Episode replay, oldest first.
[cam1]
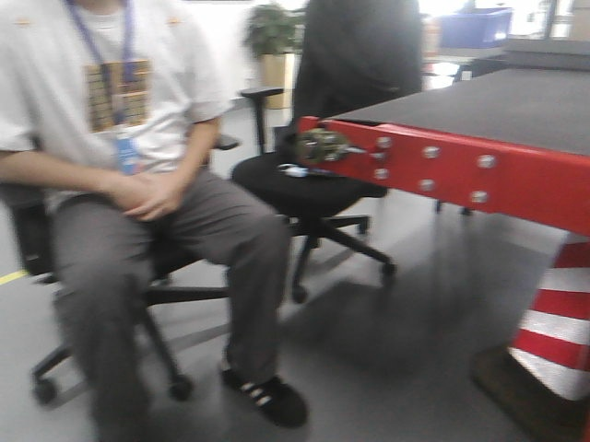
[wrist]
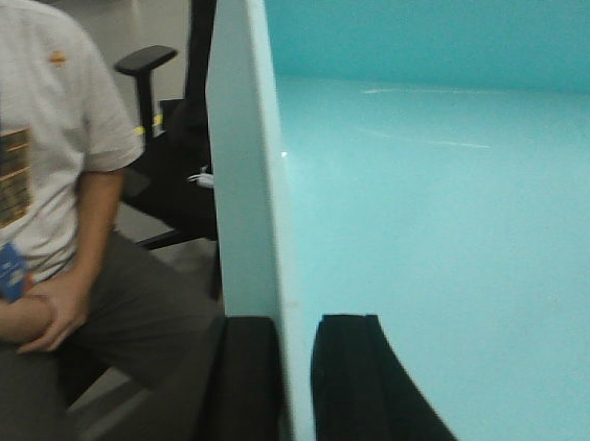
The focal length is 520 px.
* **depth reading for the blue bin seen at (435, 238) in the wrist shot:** 23.5 cm
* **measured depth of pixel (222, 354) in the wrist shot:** 10.2 cm
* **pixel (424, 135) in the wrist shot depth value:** 24.9 cm
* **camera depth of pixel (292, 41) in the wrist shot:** 24.5 cm
